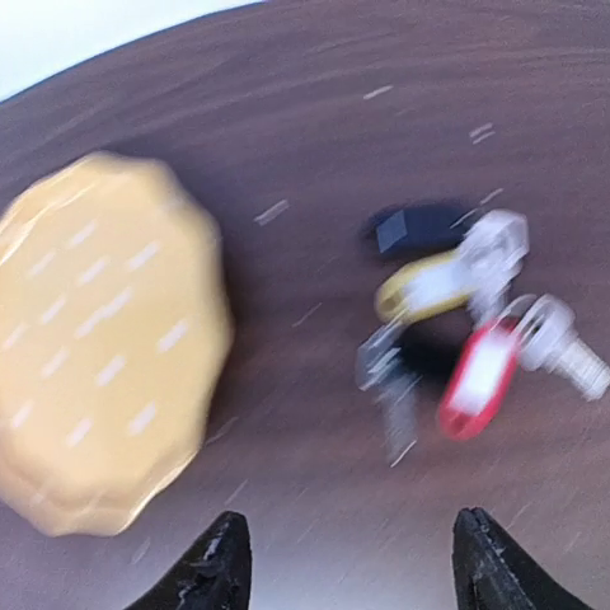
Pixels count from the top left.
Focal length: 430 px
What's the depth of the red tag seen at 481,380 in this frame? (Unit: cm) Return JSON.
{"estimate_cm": 17.7}

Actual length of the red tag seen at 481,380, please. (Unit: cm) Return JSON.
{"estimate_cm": 5.4}

